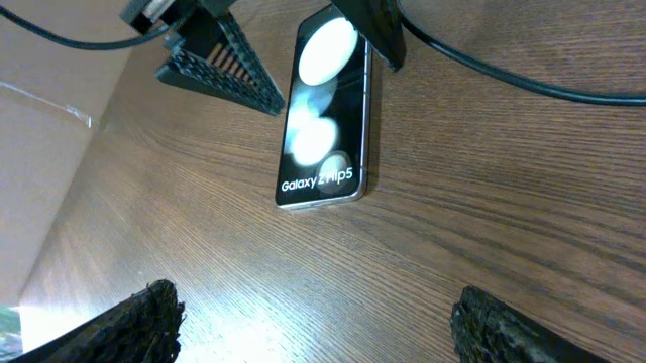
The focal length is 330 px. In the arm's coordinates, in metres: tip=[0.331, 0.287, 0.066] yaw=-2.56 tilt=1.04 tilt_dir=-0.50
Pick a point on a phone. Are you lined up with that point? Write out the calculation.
Phone: pixel (324, 155)
Going straight down, the gripper lands at: (426, 312)
Gap right in the picture ≈ -0.052 m
Gap up in the picture ≈ 0.097 m
Picture right, in the arm's axes = (cos(yaw), sin(yaw)) = (cos(-2.56), sin(-2.56)) = (-0.836, -0.549)
Picture up, in the arm's axes = (-sin(yaw), cos(yaw)) = (0.549, -0.836)
Move = gap right × picture right + gap up × picture up = -0.052 × (-0.836, -0.549) + 0.097 × (0.549, -0.836) = (0.097, -0.053) m
Goal = tip + move = (0.331, 0.287) + (0.097, -0.053) = (0.428, 0.234) m
Length of the move = √(0.097² + (-0.053)²) = 0.111 m
Lined up (within 0.02 m)? 0.111 ≥ 0.02, so no
